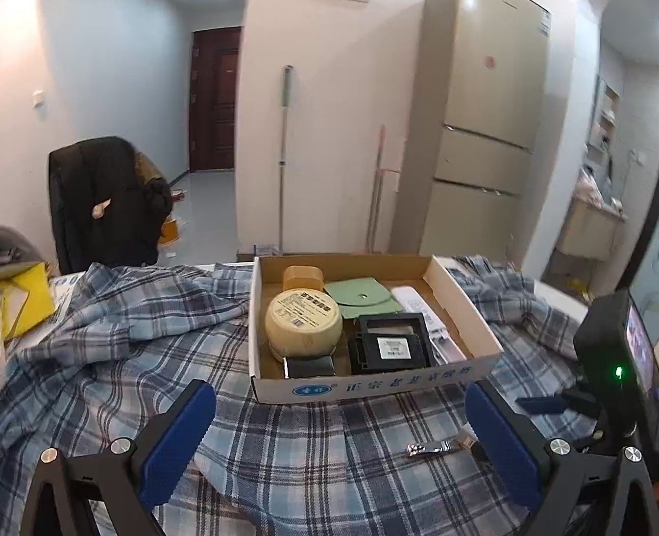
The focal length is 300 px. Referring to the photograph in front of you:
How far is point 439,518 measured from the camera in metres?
0.150

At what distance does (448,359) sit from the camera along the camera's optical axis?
0.287m

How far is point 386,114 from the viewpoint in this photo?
1492 millimetres

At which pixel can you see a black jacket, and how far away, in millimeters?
(106, 199), 1057 millimeters

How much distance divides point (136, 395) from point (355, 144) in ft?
5.281

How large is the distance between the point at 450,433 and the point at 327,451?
0.109 metres

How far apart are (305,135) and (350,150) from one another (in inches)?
10.28

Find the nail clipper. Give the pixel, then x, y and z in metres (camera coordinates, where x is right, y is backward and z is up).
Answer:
(437, 449), at (0.089, -0.204, -0.148)

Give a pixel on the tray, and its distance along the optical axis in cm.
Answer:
(376, 388), 24.0 cm

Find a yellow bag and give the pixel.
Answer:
(23, 297)

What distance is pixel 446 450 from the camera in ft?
0.664

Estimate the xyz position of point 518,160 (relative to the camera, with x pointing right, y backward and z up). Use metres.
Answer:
(0.894, -1.173, 0.540)

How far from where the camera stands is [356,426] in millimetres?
224

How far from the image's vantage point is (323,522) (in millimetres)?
150

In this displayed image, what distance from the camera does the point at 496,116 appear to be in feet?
3.501

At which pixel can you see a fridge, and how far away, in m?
(483, 125), 1.092 m

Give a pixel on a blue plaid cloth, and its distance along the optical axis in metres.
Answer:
(96, 346), 0.215 metres

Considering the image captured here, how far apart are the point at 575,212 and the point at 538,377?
1780 mm

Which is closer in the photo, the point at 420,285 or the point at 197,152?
the point at 420,285

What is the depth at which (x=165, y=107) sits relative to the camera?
279.8 centimetres

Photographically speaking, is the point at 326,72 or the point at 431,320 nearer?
the point at 431,320

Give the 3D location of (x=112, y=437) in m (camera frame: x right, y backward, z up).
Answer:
(-0.179, -0.167, -0.131)
